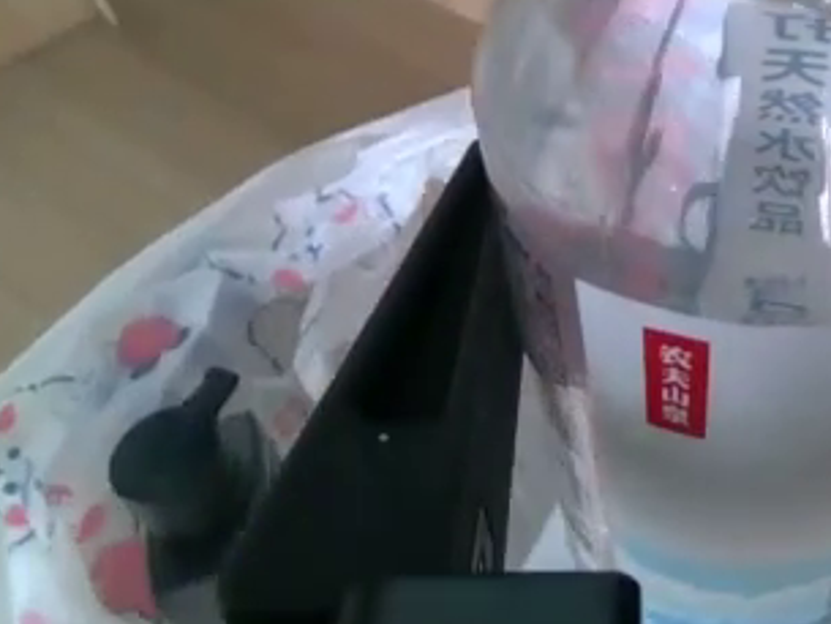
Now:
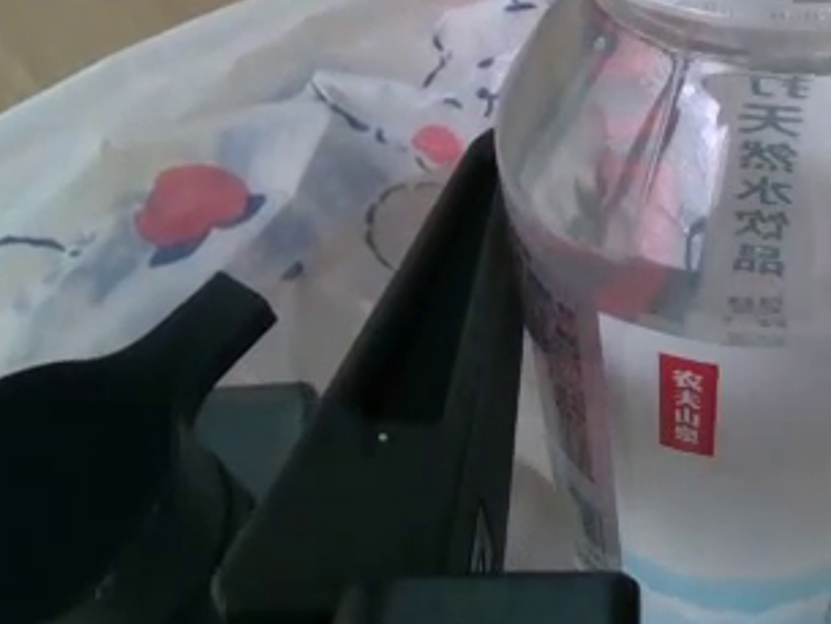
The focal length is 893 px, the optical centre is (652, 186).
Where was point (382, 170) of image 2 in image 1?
[254, 298]
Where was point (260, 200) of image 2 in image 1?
[187, 330]
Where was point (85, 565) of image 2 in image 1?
[191, 472]
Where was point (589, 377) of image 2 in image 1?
on the gripper
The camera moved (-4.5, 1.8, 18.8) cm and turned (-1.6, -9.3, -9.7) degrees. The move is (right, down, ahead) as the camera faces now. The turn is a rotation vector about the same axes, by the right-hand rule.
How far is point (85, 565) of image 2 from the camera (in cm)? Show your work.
In image 1: (191, 472)
Lens distortion: small
With the camera's turn undone = (191, 472) rotated by (1.6, 9.3, 9.7) degrees = (328, 363)
Disparity in x = 328 - 85 = 243 px
Pixels from centre = 328 - 652 = -324 px
Depth = (focal length * move right - pixels from centre * move ahead) / disparity = (893 * (-4.5) - (-324) * 18.8) / 243 = (-4018.5 - (-6091.2)) / 243 = 2072.7 / 243 = 8.5 cm
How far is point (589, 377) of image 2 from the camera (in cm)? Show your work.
In image 1: it moves with the camera, so can't triangulate
Depth: about 9.7 cm
